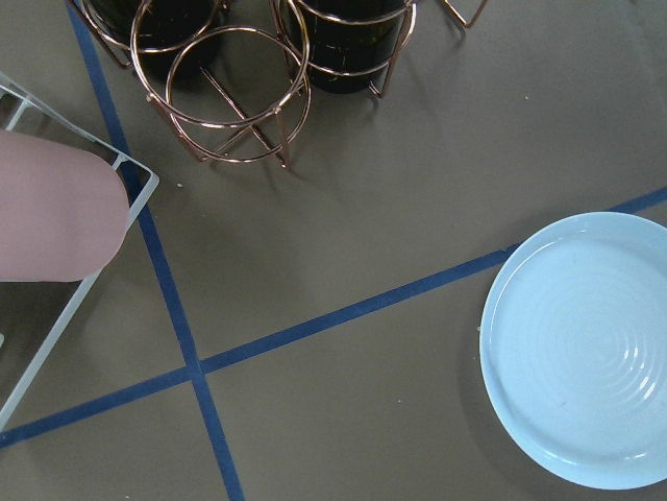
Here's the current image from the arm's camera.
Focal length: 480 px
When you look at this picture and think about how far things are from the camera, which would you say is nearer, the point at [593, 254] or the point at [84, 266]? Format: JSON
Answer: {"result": "point at [84, 266]"}
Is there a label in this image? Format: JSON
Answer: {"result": false}
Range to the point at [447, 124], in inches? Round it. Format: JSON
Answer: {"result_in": 14}
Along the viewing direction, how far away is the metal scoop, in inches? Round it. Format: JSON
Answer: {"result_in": null}
